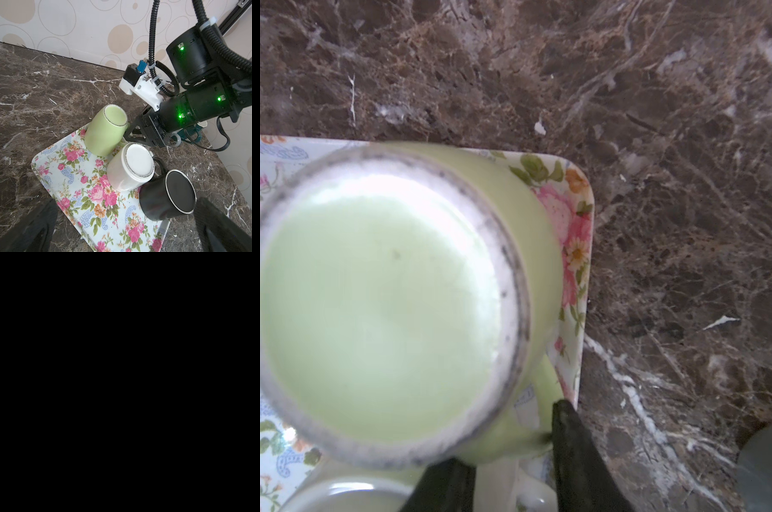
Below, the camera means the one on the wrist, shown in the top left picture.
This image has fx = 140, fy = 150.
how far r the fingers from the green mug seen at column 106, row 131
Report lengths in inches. 8.1
